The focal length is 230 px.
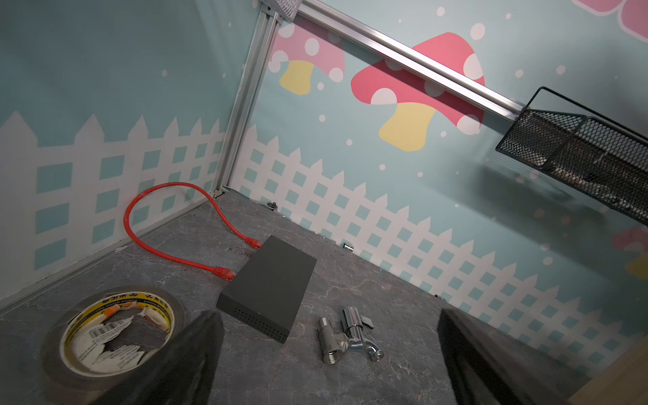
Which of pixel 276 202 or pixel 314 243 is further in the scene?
pixel 276 202

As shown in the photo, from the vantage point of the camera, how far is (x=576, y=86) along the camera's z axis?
0.457 metres

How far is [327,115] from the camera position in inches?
20.64

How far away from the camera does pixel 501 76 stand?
0.467 metres

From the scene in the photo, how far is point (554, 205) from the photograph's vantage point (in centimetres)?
51.9

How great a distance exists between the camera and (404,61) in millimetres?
448

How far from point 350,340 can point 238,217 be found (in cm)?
30.7

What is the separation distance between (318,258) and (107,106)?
390 millimetres

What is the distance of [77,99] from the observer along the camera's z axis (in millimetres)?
232

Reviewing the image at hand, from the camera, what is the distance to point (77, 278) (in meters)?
0.250

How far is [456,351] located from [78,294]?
13.68 inches

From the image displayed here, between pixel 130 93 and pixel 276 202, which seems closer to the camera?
pixel 130 93

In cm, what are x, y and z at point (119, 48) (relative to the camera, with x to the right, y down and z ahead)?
(-22.7, -15.2, 24.8)

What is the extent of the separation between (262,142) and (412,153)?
36.2cm

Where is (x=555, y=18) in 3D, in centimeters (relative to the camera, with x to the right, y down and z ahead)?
(44.0, -32.0, 43.3)

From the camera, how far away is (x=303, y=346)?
30.2 centimetres

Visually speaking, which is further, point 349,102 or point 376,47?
point 349,102
